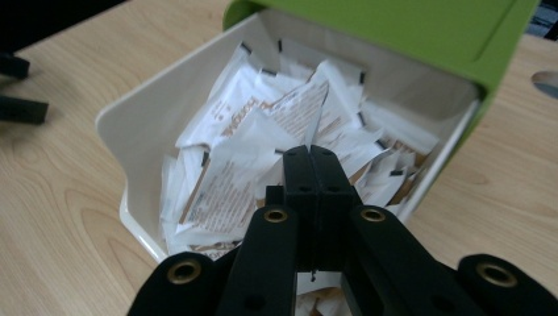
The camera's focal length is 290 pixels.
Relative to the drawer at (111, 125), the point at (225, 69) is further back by 3.4 cm.
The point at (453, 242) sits 20.6 cm from the camera.
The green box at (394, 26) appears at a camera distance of 14.5 cm.
